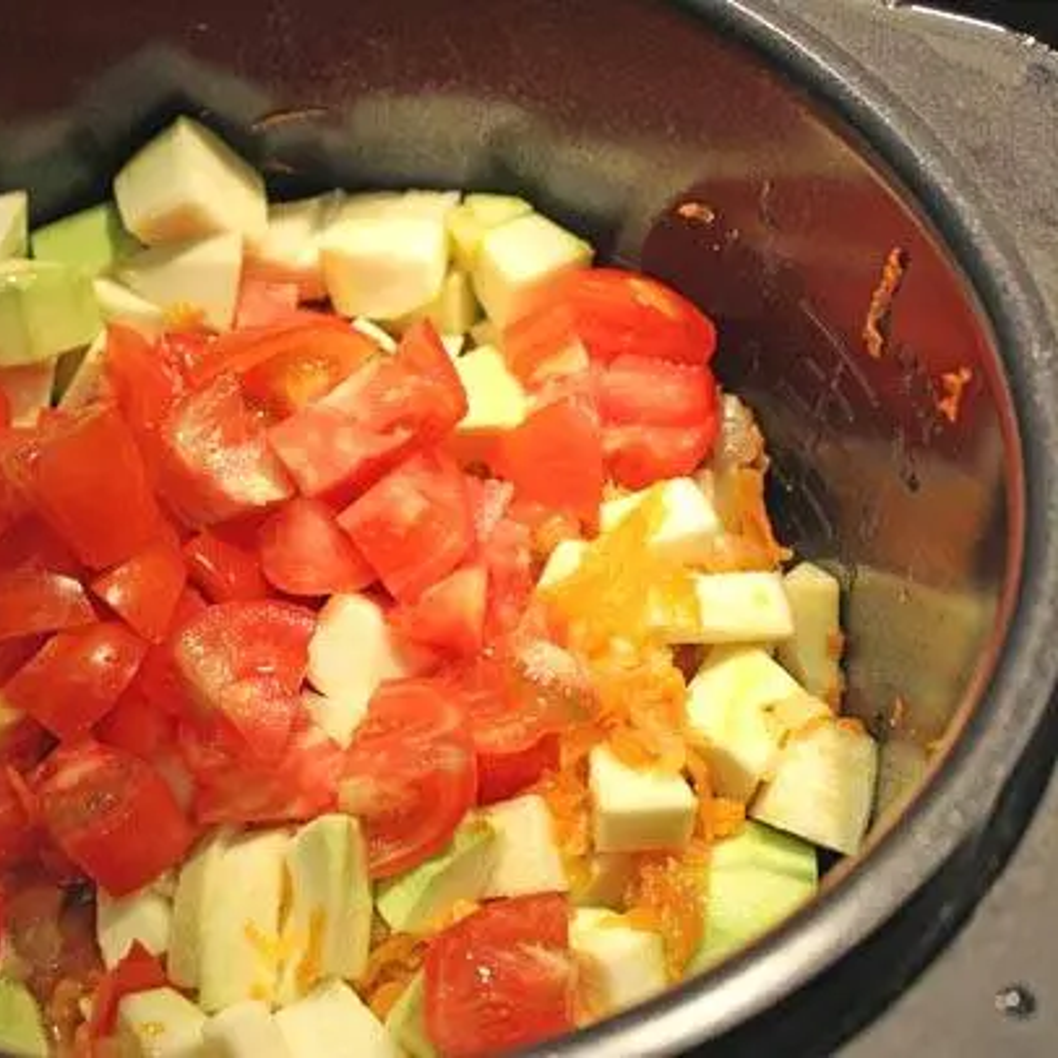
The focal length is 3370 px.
Could you estimate how far point 413,910 is from the camera?
47.6 cm.

What is the depth value of the chopped tomato near 608,321?
52.8 cm.

Estimate depth: point 1007,32.
51.4 cm.

Give the 3D distance separating the chopped tomato near 608,321 and point 413,910.
10.6 cm.

how far away is point 535,63 from the camera in this shot
52.3 cm.

